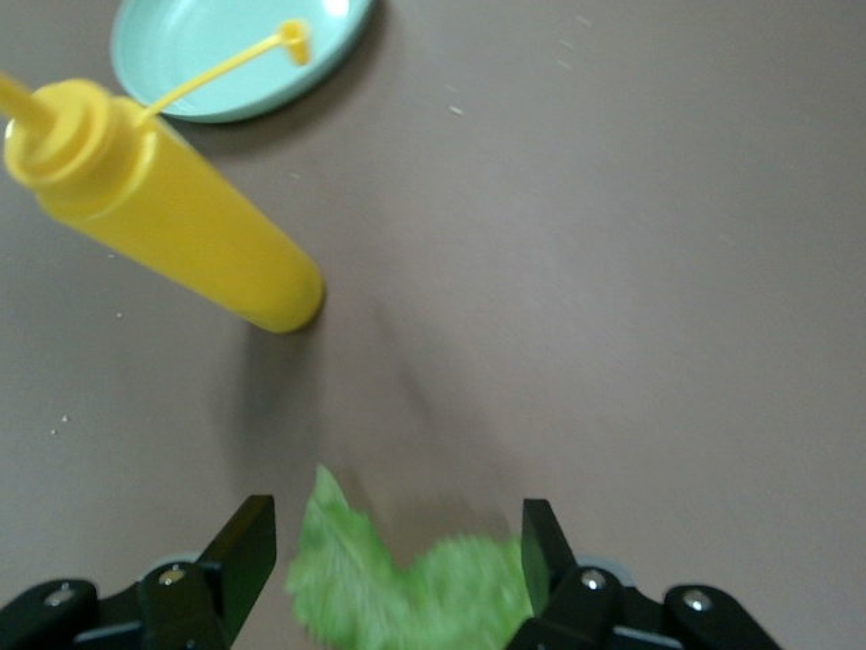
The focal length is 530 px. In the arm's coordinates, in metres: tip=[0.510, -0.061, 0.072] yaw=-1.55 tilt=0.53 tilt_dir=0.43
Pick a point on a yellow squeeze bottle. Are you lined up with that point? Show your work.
Yellow squeeze bottle: pixel (106, 168)
Going straight down, the gripper lands at: (453, 520)
Error right in the picture ~ -0.076 m
Error up in the picture ~ 0.102 m
Picture right, in the arm's axes = (cos(yaw), sin(yaw)) = (cos(-1.55), sin(-1.55)) = (0.021, -1.000)
Picture up, in the arm's axes = (-sin(yaw), cos(yaw)) = (1.000, 0.021)
Move = error right * picture right + error up * picture up = -0.076 * (0.021, -1.000) + 0.102 * (1.000, 0.021) = (0.100, 0.078) m
Target = tip + move = (0.510, -0.061) + (0.100, 0.078) = (0.610, 0.017) m
Length of the move = sqrt(0.100**2 + 0.078**2) = 0.127 m
Lined up (within 0.02 m)? 0.127 >= 0.02, so no
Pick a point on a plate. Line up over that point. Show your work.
Plate: pixel (167, 41)
Going straight down, the gripper lands at: (453, 520)
Error right in the picture ~ -0.207 m
Error up in the picture ~ 0.342 m
Picture right, in the arm's axes = (cos(yaw), sin(yaw)) = (cos(-1.55), sin(-1.55)) = (0.021, -1.000)
Picture up, in the arm's axes = (-sin(yaw), cos(yaw)) = (1.000, 0.021)
Move = error right * picture right + error up * picture up = -0.207 * (0.021, -1.000) + 0.342 * (1.000, 0.021) = (0.338, 0.214) m
Target = tip + move = (0.510, -0.061) + (0.338, 0.214) = (0.848, 0.153) m
Length of the move = sqrt(0.338**2 + 0.214**2) = 0.400 m
Already lined up (within 0.02 m)? 0.400 >= 0.02, so no
